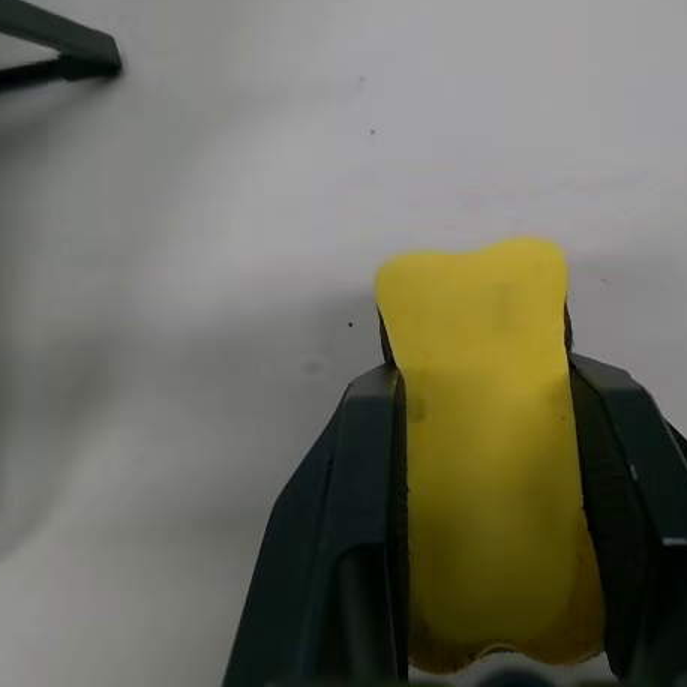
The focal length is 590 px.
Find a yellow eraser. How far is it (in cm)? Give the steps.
Position in the image: (482, 402)
Edges: (471, 252), (509, 648)
Apparent span = √((509 − 471)² + (648 − 252)²) = 398 px
Actual span ≈ 6.4 cm
Depth = focal length × actual span ÷ apparent span = 590 × 6.4 ÷ 398 = 9.5 cm
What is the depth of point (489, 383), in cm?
9.1
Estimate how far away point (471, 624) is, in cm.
7.5
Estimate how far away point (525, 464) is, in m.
0.085
